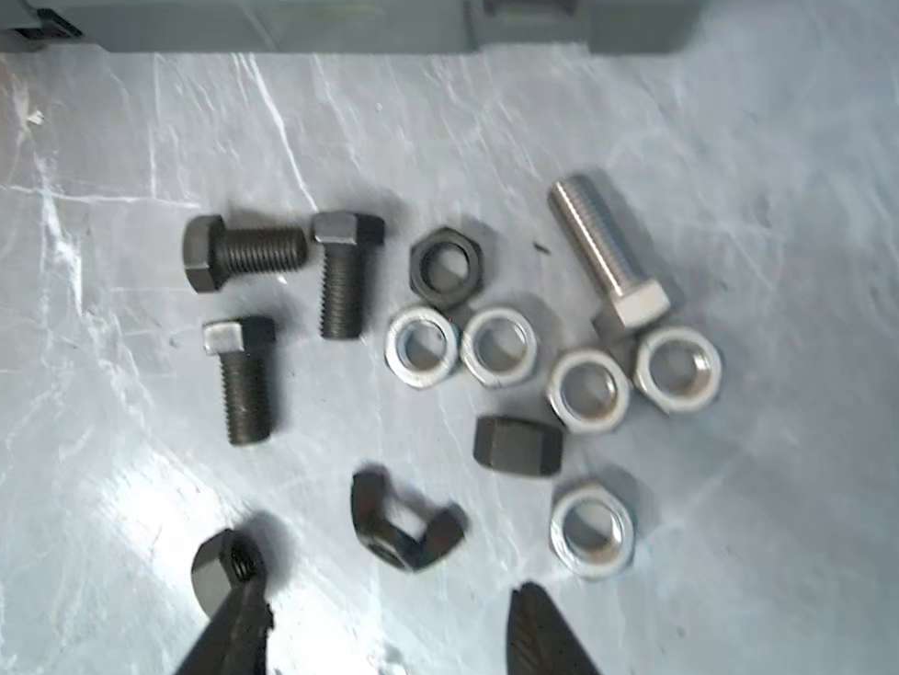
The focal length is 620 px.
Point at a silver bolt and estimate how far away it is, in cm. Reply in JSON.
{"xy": [634, 300], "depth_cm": 17.6}
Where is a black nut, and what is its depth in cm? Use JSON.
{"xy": [517, 446], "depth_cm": 17.8}
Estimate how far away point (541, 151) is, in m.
0.213
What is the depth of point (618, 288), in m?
0.184
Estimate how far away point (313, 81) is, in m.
0.239
